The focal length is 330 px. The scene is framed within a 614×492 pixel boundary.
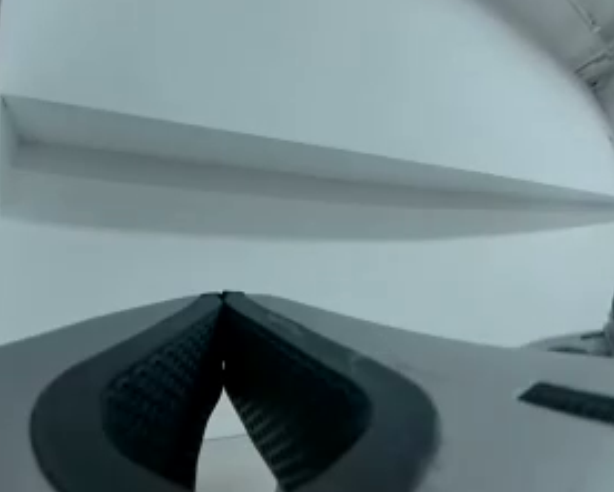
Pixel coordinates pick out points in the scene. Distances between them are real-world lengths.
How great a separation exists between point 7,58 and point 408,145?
31.81 inches

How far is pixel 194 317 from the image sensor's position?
0.322 ft

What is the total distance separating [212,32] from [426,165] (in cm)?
58.4

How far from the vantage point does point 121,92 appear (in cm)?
40.6

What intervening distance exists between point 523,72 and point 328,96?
5.622 feet

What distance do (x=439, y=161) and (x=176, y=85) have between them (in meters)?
0.654

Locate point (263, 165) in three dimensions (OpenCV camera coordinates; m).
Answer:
(-0.086, -0.162, 0.677)

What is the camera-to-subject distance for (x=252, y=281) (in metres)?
0.653

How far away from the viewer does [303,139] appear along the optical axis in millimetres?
591

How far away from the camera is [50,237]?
1.477 feet

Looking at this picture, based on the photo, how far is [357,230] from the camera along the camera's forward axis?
83.4 cm

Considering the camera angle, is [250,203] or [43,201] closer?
[43,201]

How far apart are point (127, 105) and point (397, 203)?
73.9cm

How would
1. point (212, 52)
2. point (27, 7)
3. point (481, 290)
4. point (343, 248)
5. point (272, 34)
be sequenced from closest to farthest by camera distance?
point (27, 7) < point (212, 52) < point (272, 34) < point (343, 248) < point (481, 290)

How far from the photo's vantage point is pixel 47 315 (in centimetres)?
43.7

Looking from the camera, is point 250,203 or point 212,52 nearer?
point 212,52

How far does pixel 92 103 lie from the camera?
377 mm

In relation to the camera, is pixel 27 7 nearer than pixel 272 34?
Yes

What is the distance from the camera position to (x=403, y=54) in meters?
0.905

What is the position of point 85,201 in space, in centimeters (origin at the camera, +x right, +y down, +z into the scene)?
(-37.1, -5.7, 49.0)

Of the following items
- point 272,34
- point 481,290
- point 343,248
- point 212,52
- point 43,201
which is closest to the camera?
point 43,201

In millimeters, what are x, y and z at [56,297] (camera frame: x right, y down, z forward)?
(-377, 105, 449)

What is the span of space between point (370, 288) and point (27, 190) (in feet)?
2.406
